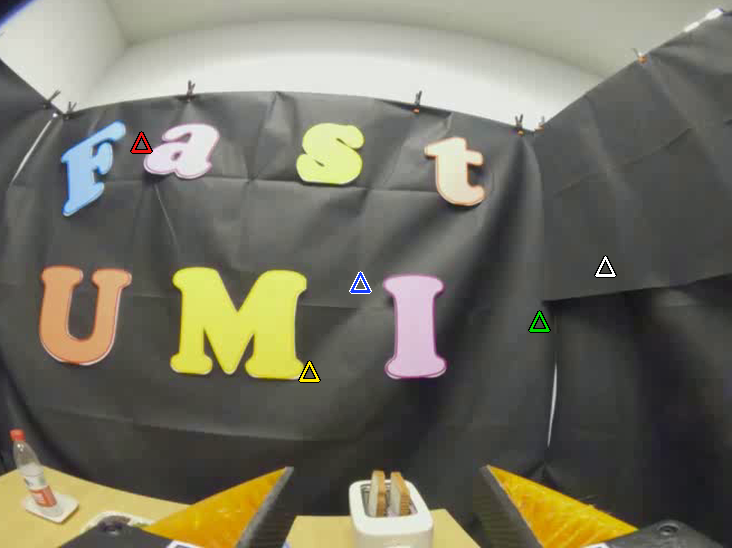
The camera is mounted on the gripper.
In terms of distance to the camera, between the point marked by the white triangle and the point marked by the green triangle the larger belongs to the point marked by the green triangle.
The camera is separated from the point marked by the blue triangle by 94cm.
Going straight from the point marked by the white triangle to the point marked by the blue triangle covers 62cm.
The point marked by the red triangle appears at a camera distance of 97cm.
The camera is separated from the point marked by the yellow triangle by 85cm.
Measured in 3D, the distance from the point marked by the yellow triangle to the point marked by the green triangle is 63cm.
